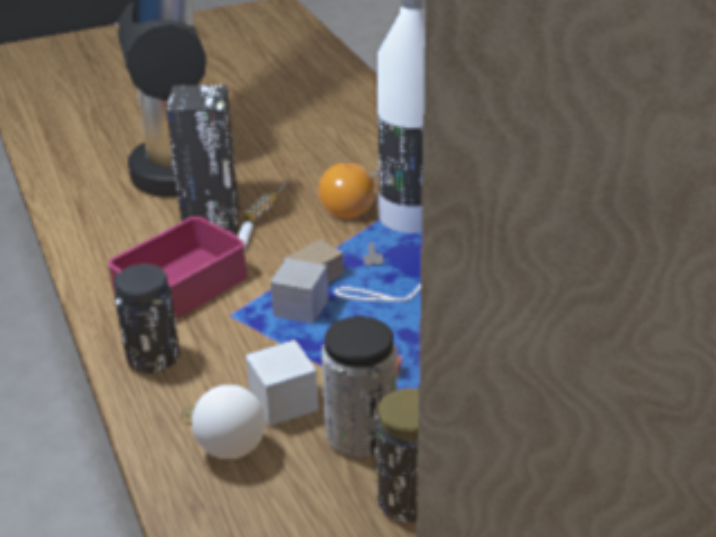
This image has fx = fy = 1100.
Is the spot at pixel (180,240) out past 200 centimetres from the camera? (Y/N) N
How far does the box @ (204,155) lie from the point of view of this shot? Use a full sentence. Measured from the camera, the box @ (204,155) is 140 centimetres away.
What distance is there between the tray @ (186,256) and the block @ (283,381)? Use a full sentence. The estimated distance from the block @ (283,381) to the tray @ (186,256) is 35 centimetres.
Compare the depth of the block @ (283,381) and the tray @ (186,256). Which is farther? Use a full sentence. Between the block @ (283,381) and the tray @ (186,256), the more distant from the lens is the tray.
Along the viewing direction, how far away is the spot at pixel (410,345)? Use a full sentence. From the lens, the spot at pixel (410,345) is about 127 centimetres away.
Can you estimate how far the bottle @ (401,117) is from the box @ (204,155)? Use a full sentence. The distance separating the box @ (204,155) and the bottle @ (401,117) is roughly 25 centimetres.
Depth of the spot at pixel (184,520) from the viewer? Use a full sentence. The depth of the spot at pixel (184,520) is 105 centimetres.
